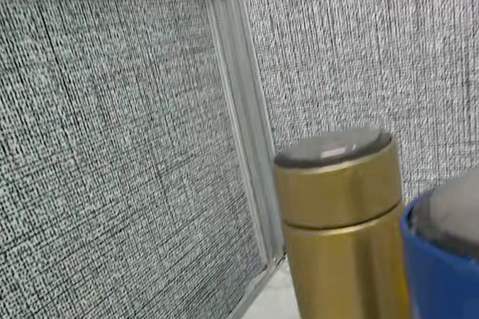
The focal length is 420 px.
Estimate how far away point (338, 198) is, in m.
0.189
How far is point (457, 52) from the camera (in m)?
0.494
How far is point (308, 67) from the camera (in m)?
0.576
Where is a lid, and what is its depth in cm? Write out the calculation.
Pixel: (336, 171)
Edges: (276, 190), (399, 168)
Apparent size = √((399 − 276)² + (190 − 168)²) = 125 px
True size ≈ 5.7 cm
Distance = focal length × true size ÷ apparent size = 420 × 5.7 ÷ 125 = 19.2 cm
